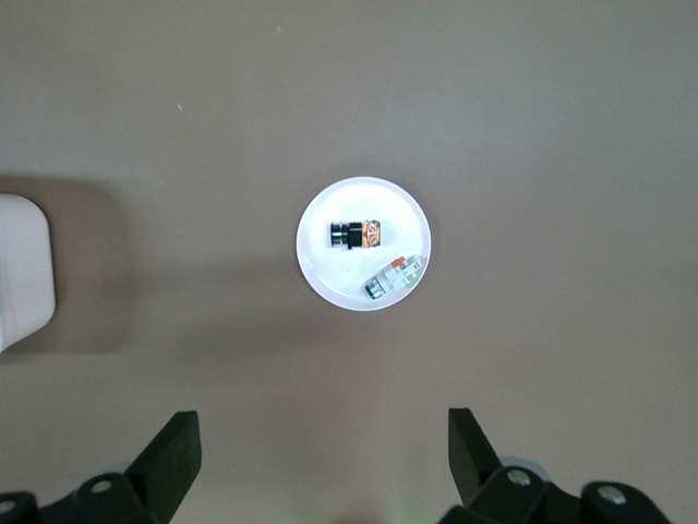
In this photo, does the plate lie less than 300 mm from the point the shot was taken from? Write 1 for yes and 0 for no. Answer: 0
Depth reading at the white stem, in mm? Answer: I can't answer that: there isn't a white stem in the photo.
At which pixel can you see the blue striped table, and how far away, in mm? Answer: I don't see the blue striped table anywhere in the frame.
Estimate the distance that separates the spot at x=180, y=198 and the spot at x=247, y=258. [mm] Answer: 124 mm
